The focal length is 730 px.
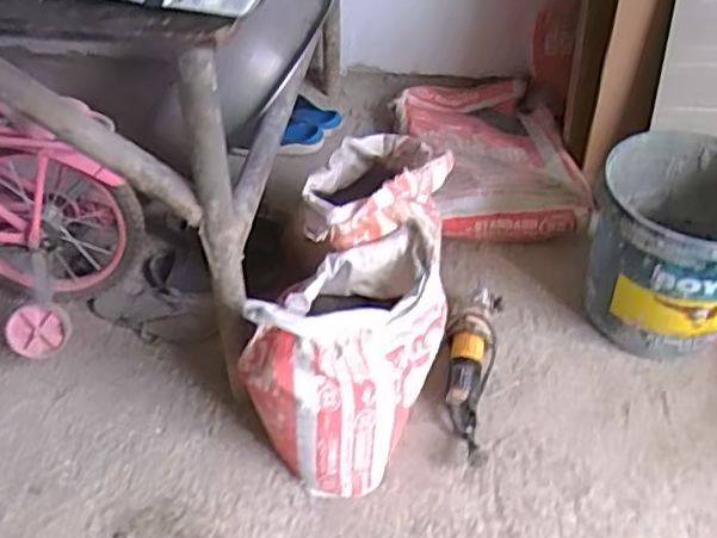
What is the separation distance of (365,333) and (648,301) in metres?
0.566

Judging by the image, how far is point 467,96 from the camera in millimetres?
2072

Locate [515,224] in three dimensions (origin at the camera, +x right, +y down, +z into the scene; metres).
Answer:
(0.346, -0.100, 1.650)

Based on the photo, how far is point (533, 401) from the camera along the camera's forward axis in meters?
1.398

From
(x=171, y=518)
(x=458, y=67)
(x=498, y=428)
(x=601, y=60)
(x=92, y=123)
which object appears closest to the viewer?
(x=92, y=123)

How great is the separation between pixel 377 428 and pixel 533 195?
2.313ft

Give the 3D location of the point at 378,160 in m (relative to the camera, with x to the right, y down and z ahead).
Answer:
(0.040, -0.225, 1.508)

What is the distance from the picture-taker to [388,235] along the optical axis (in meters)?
1.290

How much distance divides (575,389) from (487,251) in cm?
35.9

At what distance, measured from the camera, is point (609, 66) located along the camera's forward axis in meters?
2.006

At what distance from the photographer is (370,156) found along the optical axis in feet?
4.925

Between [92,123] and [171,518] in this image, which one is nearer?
[92,123]

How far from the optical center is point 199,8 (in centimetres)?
68.7

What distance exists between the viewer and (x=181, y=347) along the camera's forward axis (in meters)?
1.470

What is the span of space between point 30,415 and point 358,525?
0.619m

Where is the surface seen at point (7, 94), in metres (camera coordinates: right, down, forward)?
(-0.443, -0.220, 0.888)

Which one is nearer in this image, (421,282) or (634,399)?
(421,282)

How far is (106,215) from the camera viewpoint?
1551mm

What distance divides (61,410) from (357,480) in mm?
556

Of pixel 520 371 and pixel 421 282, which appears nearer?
pixel 421 282

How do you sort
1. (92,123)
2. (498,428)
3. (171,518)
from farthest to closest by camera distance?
(498,428) → (171,518) → (92,123)

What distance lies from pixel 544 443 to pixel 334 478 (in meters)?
0.374

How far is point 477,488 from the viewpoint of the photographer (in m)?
1.262
